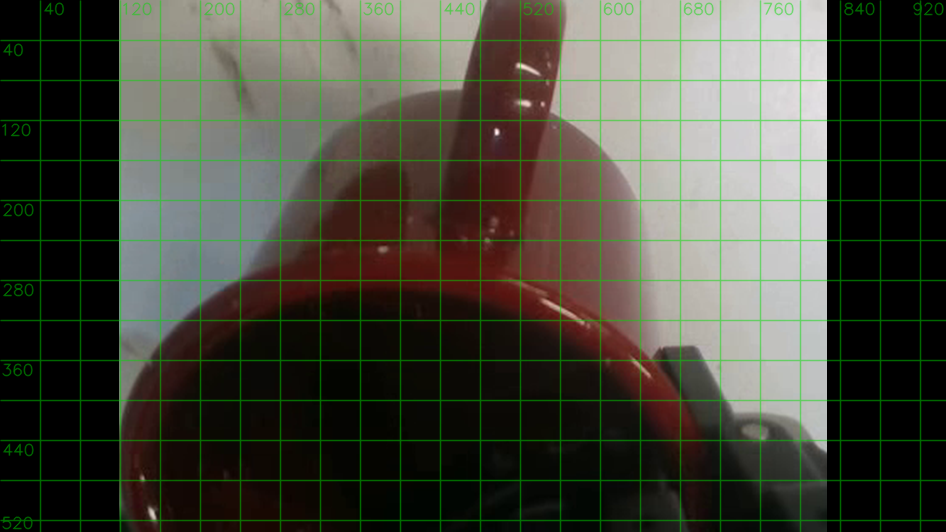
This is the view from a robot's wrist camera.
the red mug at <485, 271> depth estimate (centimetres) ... 13.3
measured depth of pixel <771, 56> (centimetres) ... 28.8
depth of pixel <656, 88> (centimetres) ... 29.0
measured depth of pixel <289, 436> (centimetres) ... 20.4
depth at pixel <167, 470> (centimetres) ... 16.5
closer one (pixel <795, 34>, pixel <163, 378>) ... pixel <163, 378>
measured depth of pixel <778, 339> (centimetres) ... 30.2
